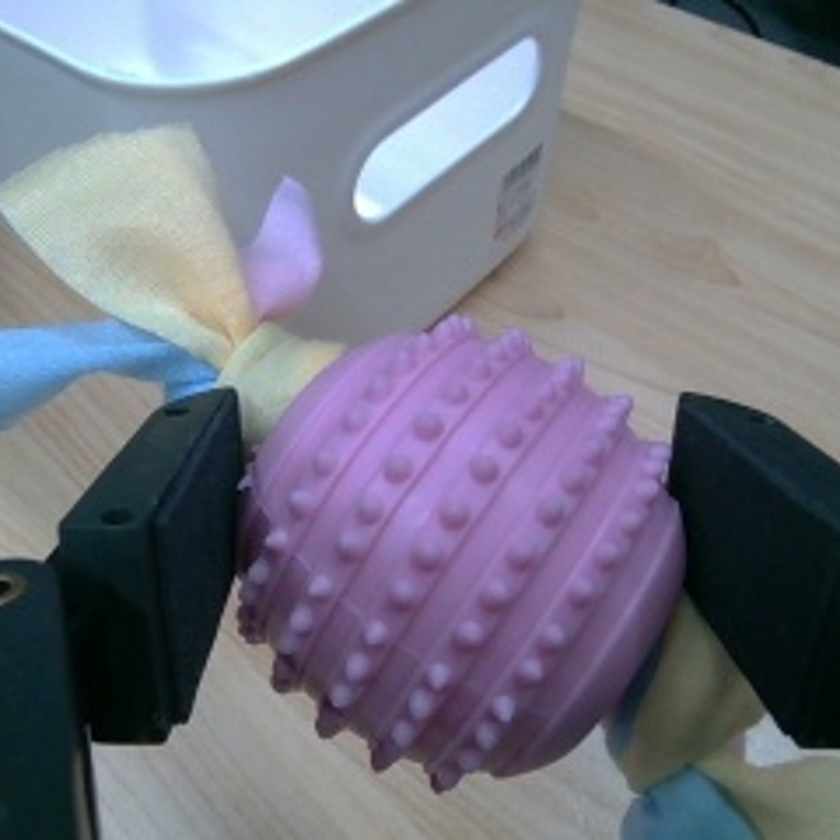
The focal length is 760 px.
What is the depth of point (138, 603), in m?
0.069
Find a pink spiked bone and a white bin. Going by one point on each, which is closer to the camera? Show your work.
Pink spiked bone: at (463, 533), depth ~ 8.1 cm
White bin: at (376, 96), depth ~ 19.2 cm
Comparison: 8.1 < 19.2
Closer to the camera: pink spiked bone
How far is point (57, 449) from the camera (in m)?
0.284
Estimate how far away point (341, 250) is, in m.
0.223
